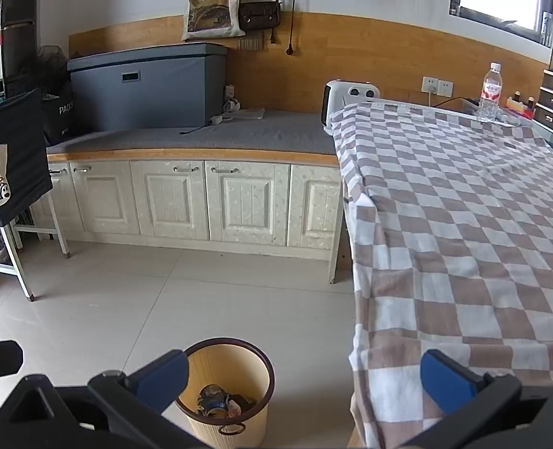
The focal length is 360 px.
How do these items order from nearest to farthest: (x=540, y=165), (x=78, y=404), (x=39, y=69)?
1. (x=78, y=404)
2. (x=540, y=165)
3. (x=39, y=69)

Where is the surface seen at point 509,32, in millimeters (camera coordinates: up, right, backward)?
(1098, 1217, -1450)

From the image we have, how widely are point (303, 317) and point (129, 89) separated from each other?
49.14 inches

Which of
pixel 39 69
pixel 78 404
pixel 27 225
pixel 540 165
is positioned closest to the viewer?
pixel 78 404

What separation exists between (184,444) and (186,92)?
1586 millimetres

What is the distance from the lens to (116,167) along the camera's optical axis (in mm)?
1458

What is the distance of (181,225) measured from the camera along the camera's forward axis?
5.166 ft

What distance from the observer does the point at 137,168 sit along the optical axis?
1453 mm

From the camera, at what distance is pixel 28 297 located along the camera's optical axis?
128.1 centimetres

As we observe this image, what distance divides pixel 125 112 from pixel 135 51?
28.9 centimetres

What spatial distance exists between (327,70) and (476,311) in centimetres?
167.1

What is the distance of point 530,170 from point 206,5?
155.4cm

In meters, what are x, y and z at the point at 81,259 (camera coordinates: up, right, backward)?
(-0.147, -0.952, -1.568)

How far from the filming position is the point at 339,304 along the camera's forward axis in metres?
1.338

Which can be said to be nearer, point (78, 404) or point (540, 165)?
point (78, 404)

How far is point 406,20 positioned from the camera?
151.5cm

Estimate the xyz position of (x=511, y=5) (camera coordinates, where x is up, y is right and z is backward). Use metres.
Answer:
(1.283, 1.249, -1.411)

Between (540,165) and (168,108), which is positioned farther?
(168,108)

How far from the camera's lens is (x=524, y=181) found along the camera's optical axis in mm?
582

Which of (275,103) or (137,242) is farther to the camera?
(275,103)

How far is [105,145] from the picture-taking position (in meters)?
1.423

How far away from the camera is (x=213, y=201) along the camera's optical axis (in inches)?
58.85
